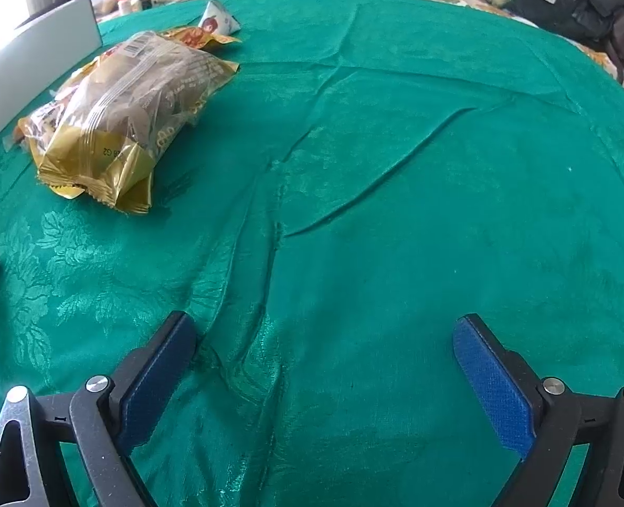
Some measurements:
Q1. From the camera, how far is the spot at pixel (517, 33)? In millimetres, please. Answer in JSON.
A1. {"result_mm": 334}

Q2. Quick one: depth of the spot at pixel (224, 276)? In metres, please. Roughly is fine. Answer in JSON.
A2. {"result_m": 0.13}

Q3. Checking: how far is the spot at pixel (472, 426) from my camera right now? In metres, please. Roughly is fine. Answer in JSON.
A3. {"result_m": 0.09}

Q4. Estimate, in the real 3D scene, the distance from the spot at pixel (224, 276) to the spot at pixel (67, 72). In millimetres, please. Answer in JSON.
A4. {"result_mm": 447}

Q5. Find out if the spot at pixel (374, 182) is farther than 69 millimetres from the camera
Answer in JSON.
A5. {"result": true}

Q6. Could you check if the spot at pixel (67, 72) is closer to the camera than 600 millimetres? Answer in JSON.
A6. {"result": true}

